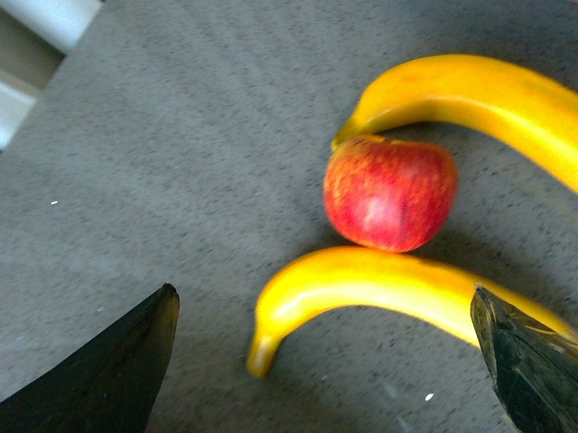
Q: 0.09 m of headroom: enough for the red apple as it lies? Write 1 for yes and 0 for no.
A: 1
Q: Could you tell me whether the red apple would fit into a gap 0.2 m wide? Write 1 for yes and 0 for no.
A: 1
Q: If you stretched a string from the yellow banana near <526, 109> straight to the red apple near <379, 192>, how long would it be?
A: Roughly 0.108 m
